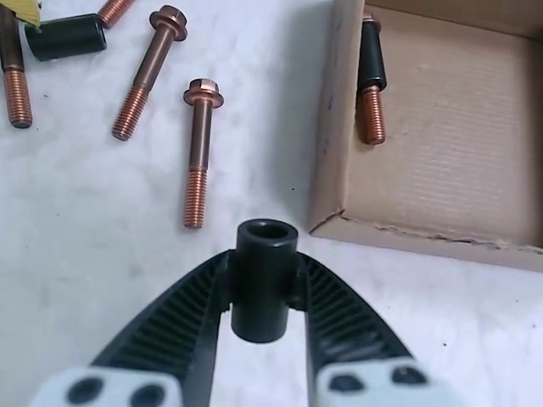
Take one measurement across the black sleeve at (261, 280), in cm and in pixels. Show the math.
True span ≈ 2.5 cm
Endpoints: (226, 282), (304, 279)
Span in pixels = √((304 - 226)² + (282 - 279)²) = 78 px
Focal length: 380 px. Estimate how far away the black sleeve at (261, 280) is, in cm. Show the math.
Depth = focal length · true span / span in pixels = 380 · 2.5 / 78 = 12.2 cm
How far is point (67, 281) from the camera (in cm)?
17.4
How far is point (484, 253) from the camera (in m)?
0.173
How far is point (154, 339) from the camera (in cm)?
8.8
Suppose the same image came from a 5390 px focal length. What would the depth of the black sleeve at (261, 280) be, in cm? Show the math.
Depth = focal length · true span / span in pixels = 5390 · 2.5 / 78 = 172.8 cm
